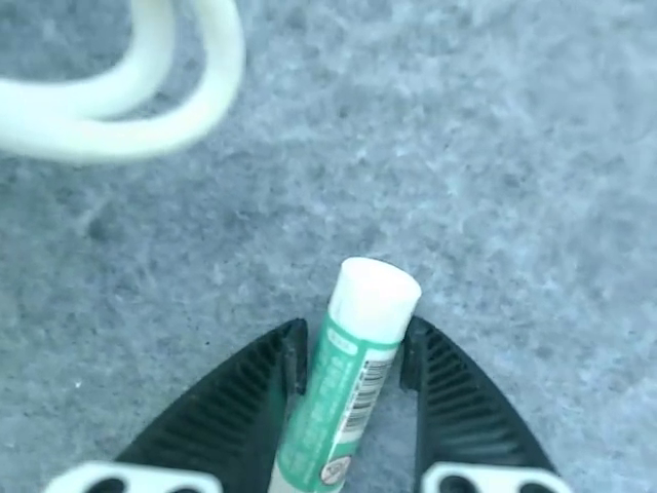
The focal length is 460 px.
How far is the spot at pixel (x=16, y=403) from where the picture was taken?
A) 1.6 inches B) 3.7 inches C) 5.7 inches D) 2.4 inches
C
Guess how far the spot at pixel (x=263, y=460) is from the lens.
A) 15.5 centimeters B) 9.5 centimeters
B
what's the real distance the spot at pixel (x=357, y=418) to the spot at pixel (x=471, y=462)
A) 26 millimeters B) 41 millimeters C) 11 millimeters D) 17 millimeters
B
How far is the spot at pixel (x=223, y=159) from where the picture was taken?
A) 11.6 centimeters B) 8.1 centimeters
A
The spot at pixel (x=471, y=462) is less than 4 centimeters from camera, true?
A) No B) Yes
A
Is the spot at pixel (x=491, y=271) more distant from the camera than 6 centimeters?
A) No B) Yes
B
